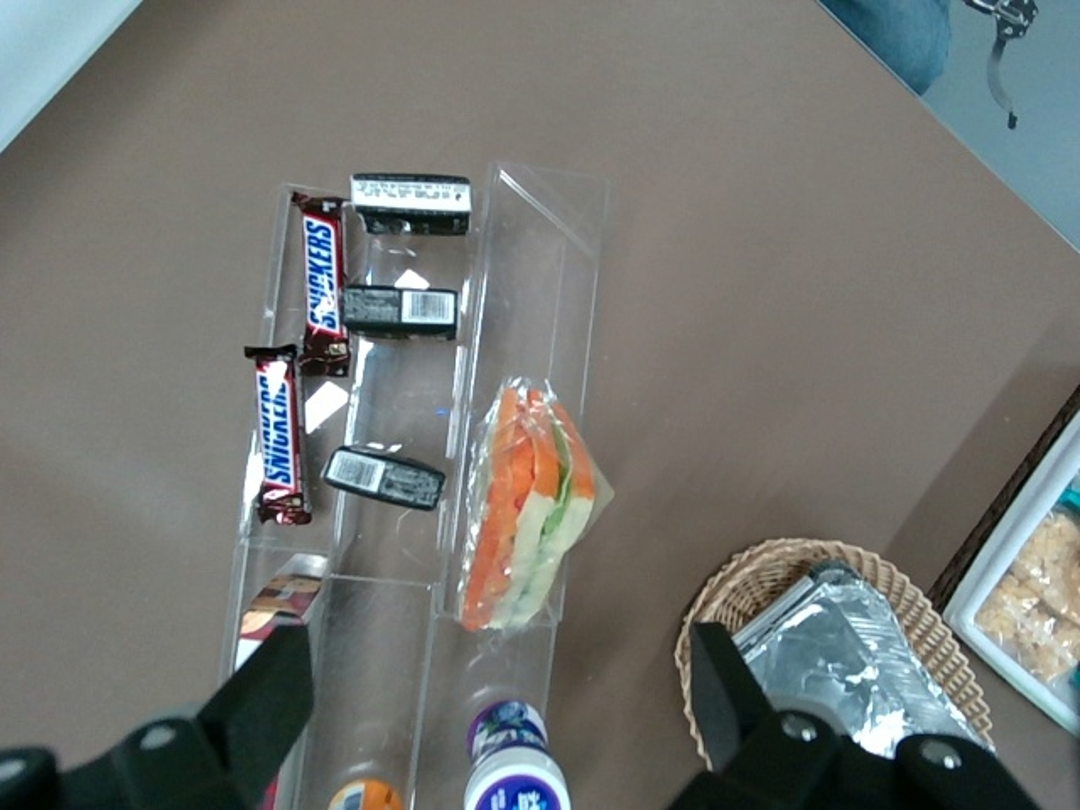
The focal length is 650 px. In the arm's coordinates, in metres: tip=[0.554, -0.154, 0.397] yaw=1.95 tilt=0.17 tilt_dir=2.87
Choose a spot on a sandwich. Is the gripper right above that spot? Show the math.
Sandwich: pixel (532, 507)
Spot straight below the gripper: (495, 516)
Offset right in the picture ≈ 0.018 m
Offset up in the picture ≈ 0.006 m
Picture right, in the arm's axes = (cos(yaw), sin(yaw)) = (cos(1.95), sin(1.95)) = (-0.370, 0.929)
Picture up, in the arm's axes = (-sin(yaw), cos(yaw)) = (-0.929, -0.370)
Move = offset right · picture right + offset up · picture up = 0.018 · (-0.370, 0.929) + 0.006 · (-0.929, -0.370) = (-0.012, 0.015) m
New position = tip + move = (0.554, -0.154) + (-0.012, 0.015) = (0.542, -0.139) m
Distance to move = √((-0.012)² + 0.015²) = 0.019 m
Lined up (within 0.02 m)? 0.019 < 0.02, so yes
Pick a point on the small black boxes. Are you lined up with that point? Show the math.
Small black boxes: pixel (385, 478)
Spot straight below the gripper: (495, 516)
Offset right in the picture ≈ -0.067 m
Offset up in the picture ≈ 0.010 m
Picture right, in the arm's axes = (cos(yaw), sin(yaw)) = (cos(1.95), sin(1.95)) = (-0.370, 0.929)
Picture up, in the arm's axes = (-sin(yaw), cos(yaw)) = (-0.929, -0.370)
Move = offset right · picture right + offset up · picture up = -0.067 · (-0.370, 0.929) + 0.010 · (-0.929, -0.370) = (0.015, -0.066) m
New position = tip + move = (0.554, -0.154) + (0.015, -0.066) = (0.569, -0.220) m
Distance to move = √(0.015² + (-0.066)²) = 0.068 m
Lined up (within 0.02 m)? 0.068 ≥ 0.02, so no
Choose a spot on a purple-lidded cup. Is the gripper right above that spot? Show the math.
Purple-lidded cup: pixel (507, 743)
Spot straight below the gripper: (495, 516)
Offset right in the picture ≈ 0.004 m
Offset up in the picture ≈ -0.130 m
Picture right, in the arm's axes = (cos(yaw), sin(yaw)) = (cos(1.95), sin(1.95)) = (-0.370, 0.929)
Picture up, in the arm's axes = (-sin(yaw), cos(yaw)) = (-0.929, -0.370)
Move = offset right · picture right + offset up · picture up = 0.004 · (-0.370, 0.929) + (-0.130) · (-0.929, -0.370) = (0.119, 0.052) m
New position = tip + move = (0.554, -0.154) + (0.119, 0.052) = (0.673, -0.102) m
Distance to move = √(0.119² + 0.052²) = 0.130 m
Lined up (within 0.02 m)? 0.130 ≥ 0.02, so no
